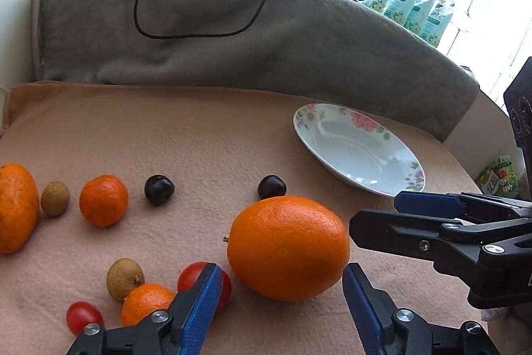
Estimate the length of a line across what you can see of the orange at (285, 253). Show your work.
True size ≈ 6.0 cm
Endpoints: (271, 298), (304, 198)
Apparent size = sqrt((304 - 271)^2 + (298 - 198)^2) = 105 px
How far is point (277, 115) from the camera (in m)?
0.319
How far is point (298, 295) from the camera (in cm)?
13.3
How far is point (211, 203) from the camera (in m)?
0.198
